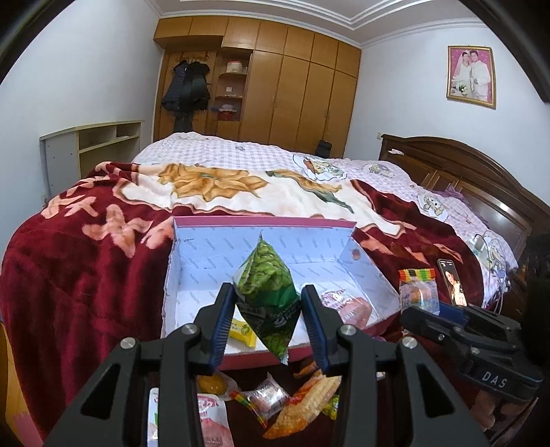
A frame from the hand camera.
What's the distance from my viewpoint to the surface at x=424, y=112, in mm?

1396

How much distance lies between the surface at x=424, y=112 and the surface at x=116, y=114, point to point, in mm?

3236

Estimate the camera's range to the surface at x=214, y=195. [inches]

22

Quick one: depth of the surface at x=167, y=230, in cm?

33

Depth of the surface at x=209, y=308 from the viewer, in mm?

93

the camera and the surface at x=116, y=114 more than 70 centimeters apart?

yes

